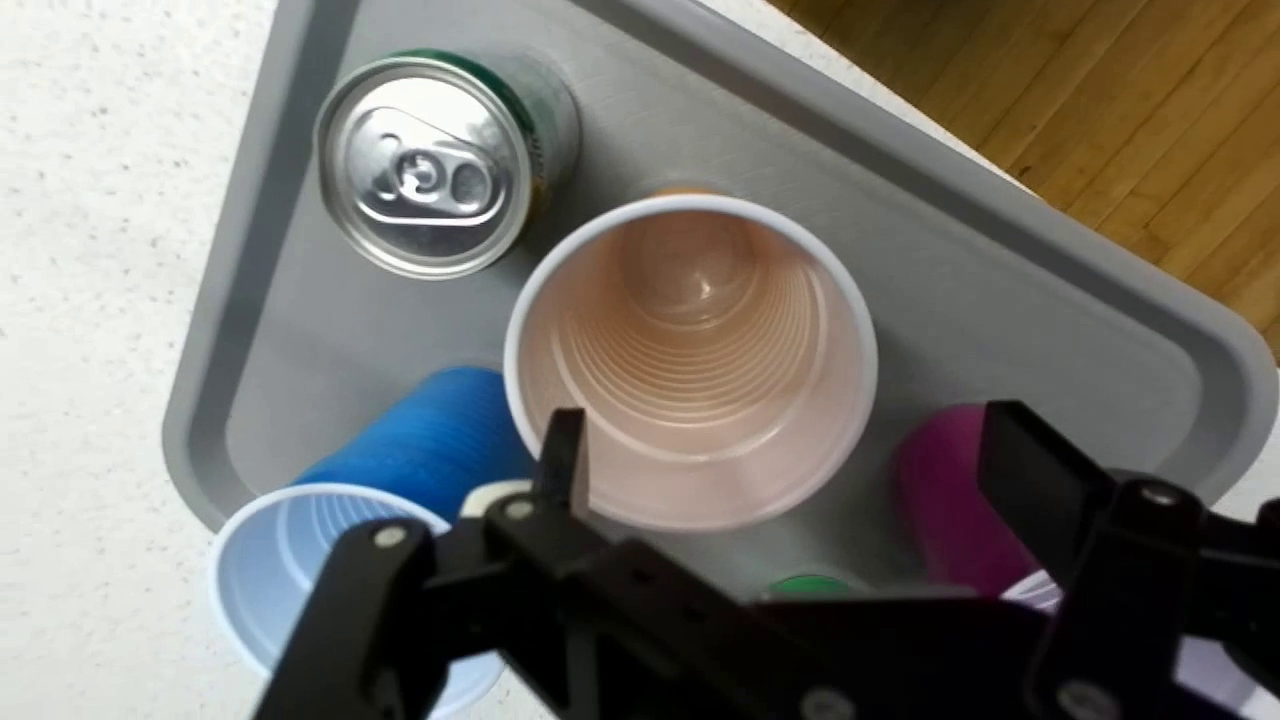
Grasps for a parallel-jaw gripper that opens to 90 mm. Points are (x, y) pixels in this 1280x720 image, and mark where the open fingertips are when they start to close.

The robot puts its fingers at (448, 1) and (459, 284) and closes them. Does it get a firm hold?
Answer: Yes

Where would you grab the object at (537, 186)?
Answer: [[383, 21], [527, 272]]

